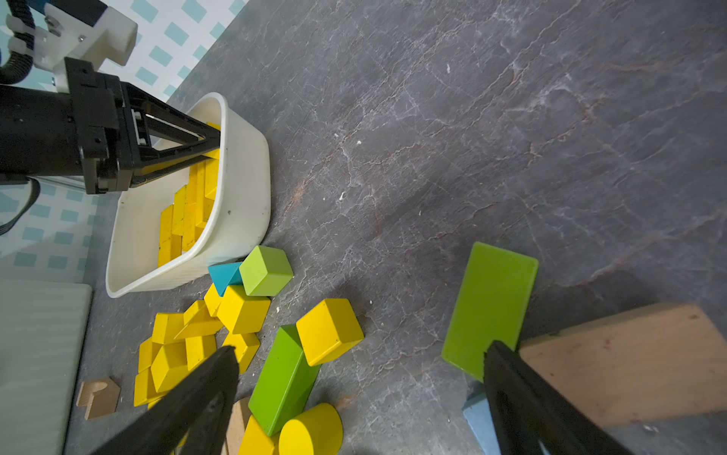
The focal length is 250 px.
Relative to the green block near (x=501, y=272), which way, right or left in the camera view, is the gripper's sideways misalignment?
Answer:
left
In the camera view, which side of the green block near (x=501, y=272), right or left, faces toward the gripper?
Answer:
left
